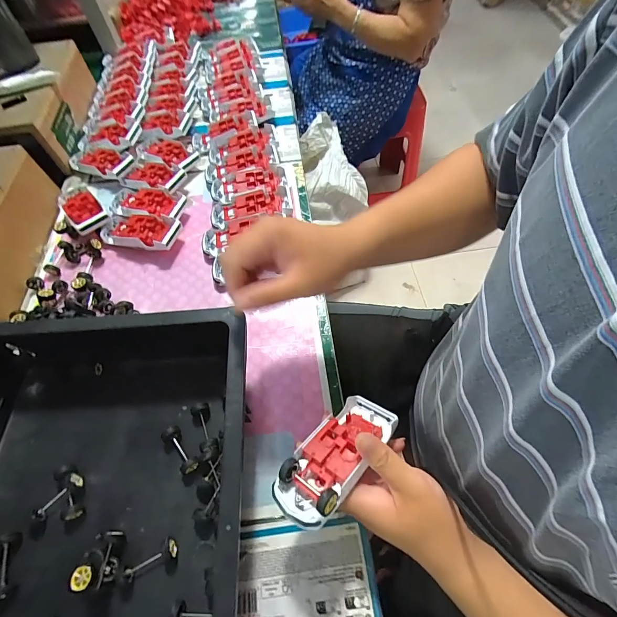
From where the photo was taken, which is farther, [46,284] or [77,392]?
[46,284]

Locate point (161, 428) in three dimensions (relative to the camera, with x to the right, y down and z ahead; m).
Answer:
(-0.170, 0.139, 0.376)

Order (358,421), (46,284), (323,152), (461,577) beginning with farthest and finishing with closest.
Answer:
(323,152), (46,284), (358,421), (461,577)

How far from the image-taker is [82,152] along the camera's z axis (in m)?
0.61

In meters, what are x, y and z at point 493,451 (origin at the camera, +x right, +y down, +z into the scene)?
(0.156, 0.120, 0.273)

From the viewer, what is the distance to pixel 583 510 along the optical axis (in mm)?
201

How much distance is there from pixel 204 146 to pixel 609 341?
2.134ft

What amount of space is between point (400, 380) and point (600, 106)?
1.216 ft

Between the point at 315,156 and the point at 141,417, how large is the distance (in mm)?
894

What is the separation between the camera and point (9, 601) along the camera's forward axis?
302mm

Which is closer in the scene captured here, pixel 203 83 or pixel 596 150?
pixel 596 150

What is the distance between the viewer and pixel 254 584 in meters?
0.31

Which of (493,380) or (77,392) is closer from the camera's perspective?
(493,380)

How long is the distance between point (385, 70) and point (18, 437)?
3.786 feet

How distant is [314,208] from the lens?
3.219ft

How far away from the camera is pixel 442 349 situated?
38.4 centimetres

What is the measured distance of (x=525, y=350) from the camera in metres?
0.24

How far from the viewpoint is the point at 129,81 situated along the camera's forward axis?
679 millimetres

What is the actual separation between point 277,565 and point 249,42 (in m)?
0.99

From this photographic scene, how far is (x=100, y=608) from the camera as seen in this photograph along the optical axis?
299 mm

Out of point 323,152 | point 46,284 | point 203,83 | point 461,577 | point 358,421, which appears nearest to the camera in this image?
point 461,577

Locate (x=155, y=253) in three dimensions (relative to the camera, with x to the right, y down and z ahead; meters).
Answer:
(-0.235, -0.084, 0.499)

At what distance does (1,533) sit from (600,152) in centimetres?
58.2
